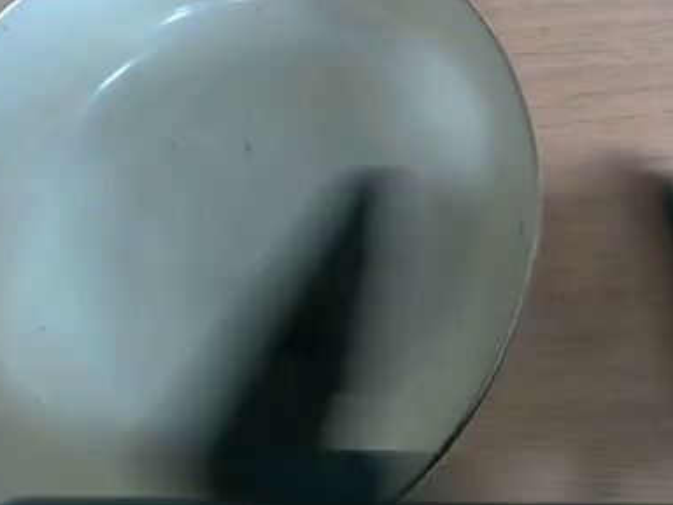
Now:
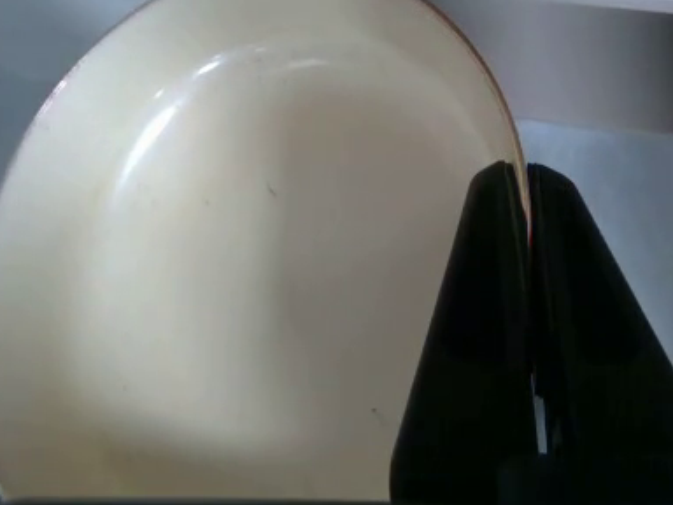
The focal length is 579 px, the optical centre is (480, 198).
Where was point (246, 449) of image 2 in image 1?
out of view
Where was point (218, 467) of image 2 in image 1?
out of view
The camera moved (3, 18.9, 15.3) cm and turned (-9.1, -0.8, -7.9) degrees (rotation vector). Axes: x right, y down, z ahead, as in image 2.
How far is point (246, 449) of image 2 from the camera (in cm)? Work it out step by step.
In image 1: out of view, so can't triangulate
Estimated depth ≈ 16.1 cm
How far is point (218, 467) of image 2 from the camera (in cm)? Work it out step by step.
In image 1: out of view, so can't triangulate
Estimated depth ≈ 15.8 cm
